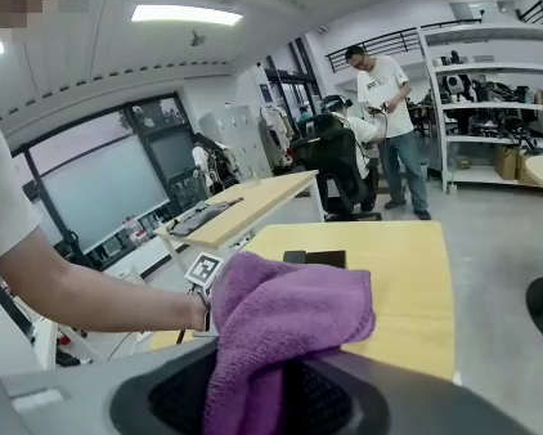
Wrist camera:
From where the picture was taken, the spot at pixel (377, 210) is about 215.1 centimeters away.
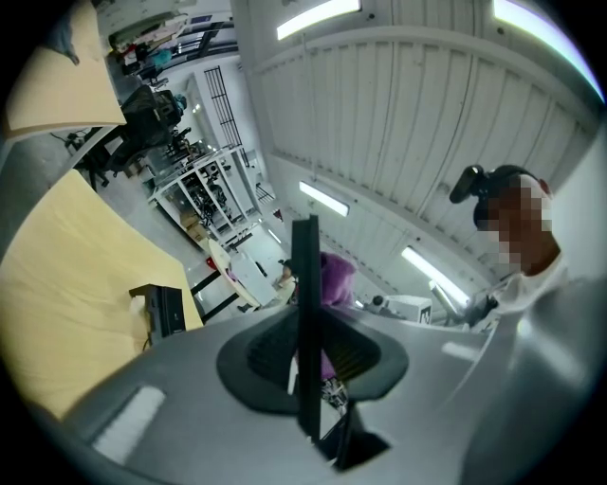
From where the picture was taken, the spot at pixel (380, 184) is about 178.4 centimeters away.
